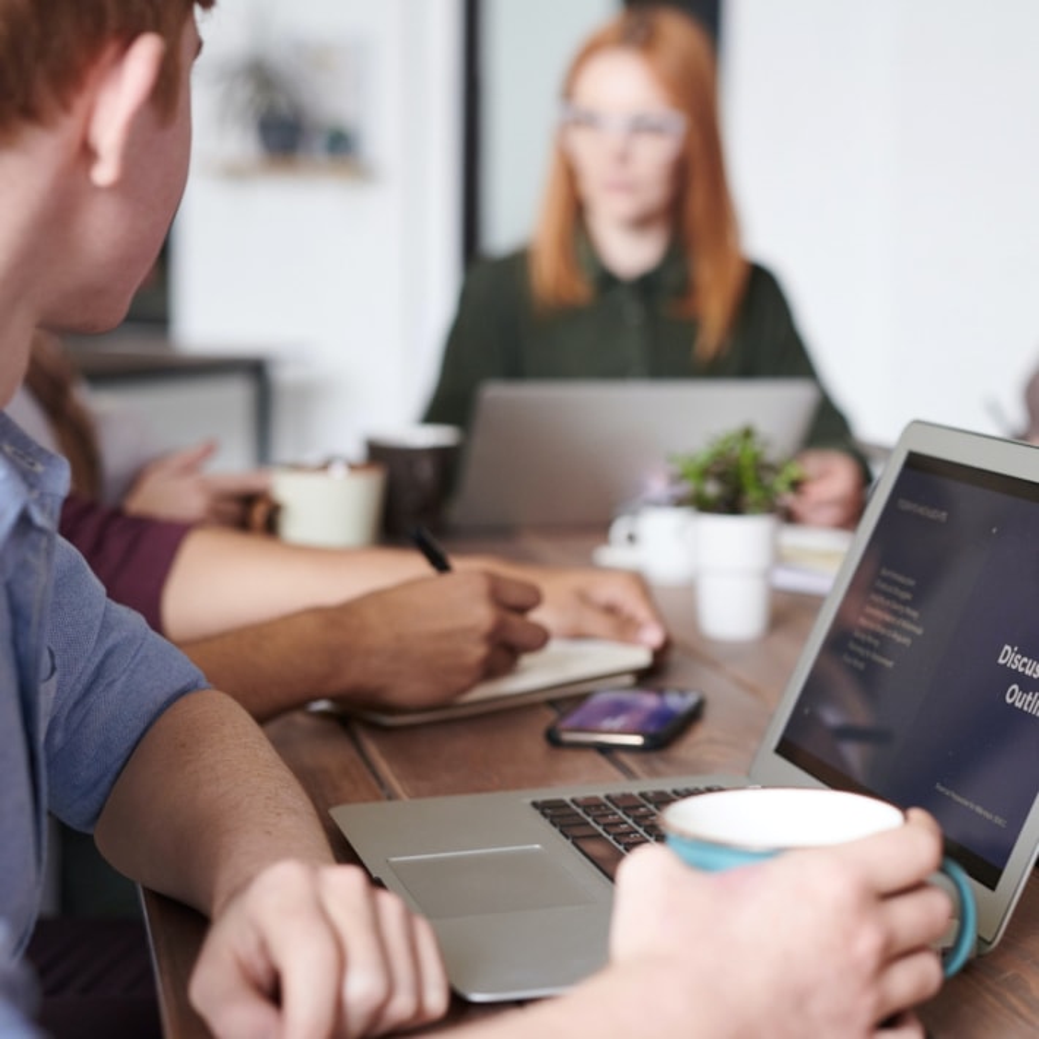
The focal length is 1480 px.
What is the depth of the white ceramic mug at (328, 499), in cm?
168.8
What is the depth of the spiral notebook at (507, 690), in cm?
114.9
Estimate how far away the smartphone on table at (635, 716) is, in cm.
102.8
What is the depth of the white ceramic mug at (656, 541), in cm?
163.8
